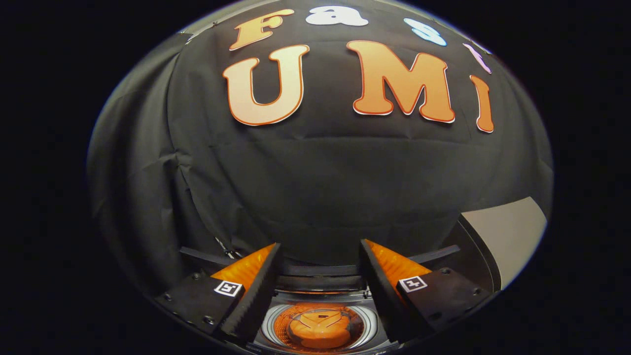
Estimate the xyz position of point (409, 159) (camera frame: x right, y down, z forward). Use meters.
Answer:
(0.312, -0.096, 0.500)

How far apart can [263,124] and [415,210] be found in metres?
0.71

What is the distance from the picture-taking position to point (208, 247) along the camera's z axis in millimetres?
669

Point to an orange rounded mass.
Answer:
(320, 330)

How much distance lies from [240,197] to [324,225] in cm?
41.4

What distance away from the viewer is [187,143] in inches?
19.51

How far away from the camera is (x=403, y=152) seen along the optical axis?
490 millimetres

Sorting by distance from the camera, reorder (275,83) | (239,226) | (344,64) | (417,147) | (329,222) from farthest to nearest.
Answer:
(239,226) → (329,222) → (417,147) → (275,83) → (344,64)

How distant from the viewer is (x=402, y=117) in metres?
0.43

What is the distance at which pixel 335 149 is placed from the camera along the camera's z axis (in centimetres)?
51.6

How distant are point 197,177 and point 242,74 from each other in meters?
0.53

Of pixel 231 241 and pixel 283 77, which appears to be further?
pixel 231 241

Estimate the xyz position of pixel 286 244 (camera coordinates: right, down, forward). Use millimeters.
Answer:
(-182, 370, 797)

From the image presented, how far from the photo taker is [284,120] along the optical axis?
0.48 m

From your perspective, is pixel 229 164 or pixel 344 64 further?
pixel 229 164

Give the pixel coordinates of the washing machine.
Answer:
(320,286)

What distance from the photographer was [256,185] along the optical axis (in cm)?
63.8

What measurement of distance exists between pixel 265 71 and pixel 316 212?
0.65 metres

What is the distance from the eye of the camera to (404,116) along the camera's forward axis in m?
0.43
